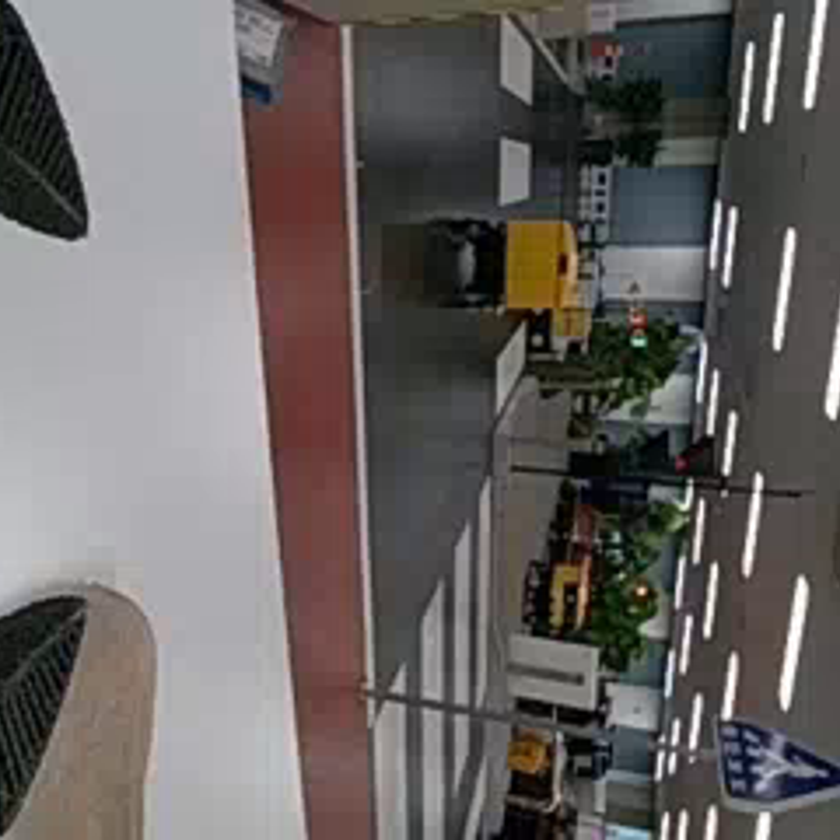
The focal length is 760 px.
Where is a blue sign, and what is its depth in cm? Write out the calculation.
Pixel: (782, 778)
Opposite edges: (719, 766), (838, 766)
Apparent span = 838 − 719 = 119 px
Real span ≈ 44.4 cm
Depth = focal length × real span / apparent span = 760 × 44.4 / 119 = 283.6 cm
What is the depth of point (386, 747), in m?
4.06
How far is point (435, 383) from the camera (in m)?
4.76
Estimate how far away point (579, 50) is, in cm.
1194.7
